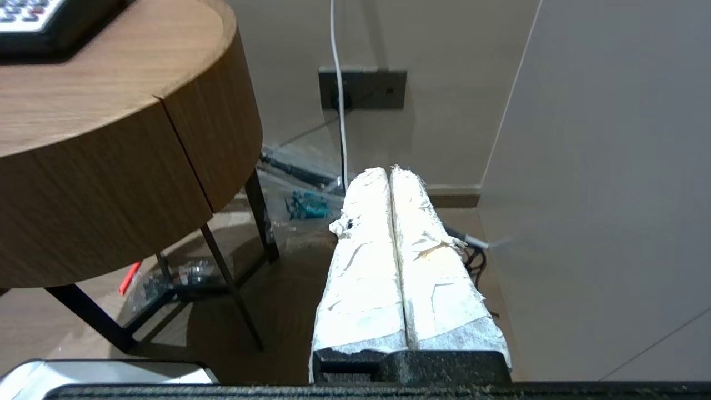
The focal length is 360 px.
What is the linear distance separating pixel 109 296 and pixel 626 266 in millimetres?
1019

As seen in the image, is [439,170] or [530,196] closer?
[530,196]

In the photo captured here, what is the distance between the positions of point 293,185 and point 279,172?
50 millimetres

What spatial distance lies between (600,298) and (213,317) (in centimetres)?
74.5

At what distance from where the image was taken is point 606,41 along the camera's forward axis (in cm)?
45.2

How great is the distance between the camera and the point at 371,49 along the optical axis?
664mm

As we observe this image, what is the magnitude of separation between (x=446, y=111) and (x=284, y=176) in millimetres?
399

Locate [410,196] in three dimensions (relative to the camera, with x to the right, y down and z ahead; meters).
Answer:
(0.016, -0.002, 0.107)

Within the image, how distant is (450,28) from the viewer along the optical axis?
633 mm

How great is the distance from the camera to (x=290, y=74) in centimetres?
70.5

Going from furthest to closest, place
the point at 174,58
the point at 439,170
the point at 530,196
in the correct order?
the point at 439,170
the point at 530,196
the point at 174,58

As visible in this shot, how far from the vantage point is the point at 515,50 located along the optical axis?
26.12 inches

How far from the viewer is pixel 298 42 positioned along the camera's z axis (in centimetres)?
65.3

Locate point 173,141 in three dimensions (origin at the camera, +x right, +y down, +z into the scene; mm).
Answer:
(-172, -55, 331)

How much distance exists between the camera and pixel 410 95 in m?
0.741

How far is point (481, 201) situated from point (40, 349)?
3.458 feet

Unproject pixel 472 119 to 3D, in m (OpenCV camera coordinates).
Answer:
(0.253, -0.181, 0.786)

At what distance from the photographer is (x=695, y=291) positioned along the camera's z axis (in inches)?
13.46

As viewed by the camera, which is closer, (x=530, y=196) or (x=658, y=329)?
(x=658, y=329)

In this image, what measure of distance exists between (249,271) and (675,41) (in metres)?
0.831

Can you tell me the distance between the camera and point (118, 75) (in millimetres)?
339

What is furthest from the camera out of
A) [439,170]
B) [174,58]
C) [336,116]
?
[439,170]
